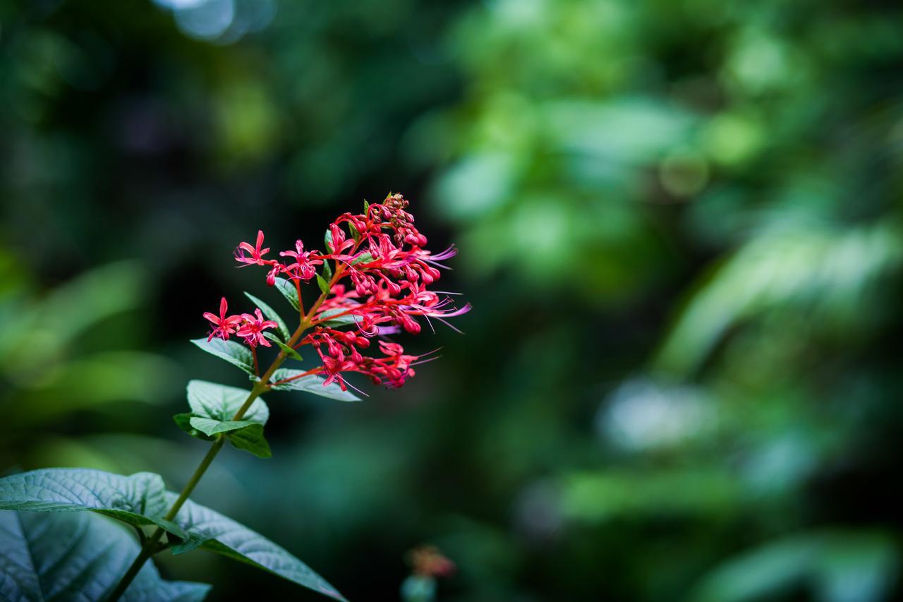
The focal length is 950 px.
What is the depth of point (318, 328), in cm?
61.9
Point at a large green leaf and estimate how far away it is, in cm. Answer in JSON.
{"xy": [245, 546], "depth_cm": 60.7}
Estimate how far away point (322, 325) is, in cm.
61.4
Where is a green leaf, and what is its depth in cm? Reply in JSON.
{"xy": [310, 385], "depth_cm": 61.6}
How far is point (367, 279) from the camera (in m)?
0.618
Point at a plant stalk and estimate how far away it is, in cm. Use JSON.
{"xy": [215, 450], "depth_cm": 57.7}
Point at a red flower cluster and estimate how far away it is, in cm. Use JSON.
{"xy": [355, 292], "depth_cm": 60.7}
